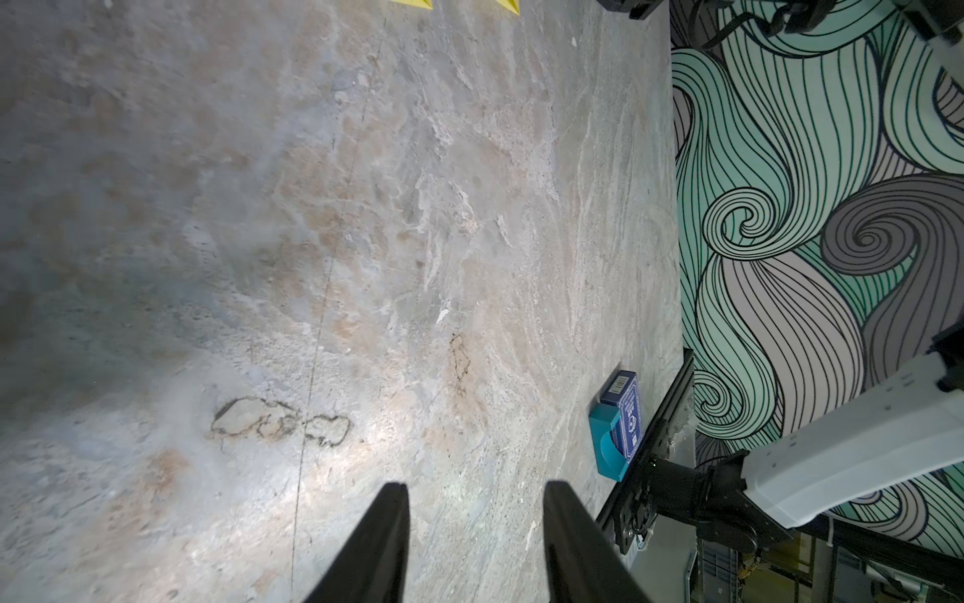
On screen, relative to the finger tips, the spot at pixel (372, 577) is lower.
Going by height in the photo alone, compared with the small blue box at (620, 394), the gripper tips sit lower.
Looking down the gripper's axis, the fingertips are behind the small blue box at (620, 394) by 232 millimetres.
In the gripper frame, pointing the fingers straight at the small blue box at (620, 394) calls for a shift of 161 millimetres right and 163 millimetres down.
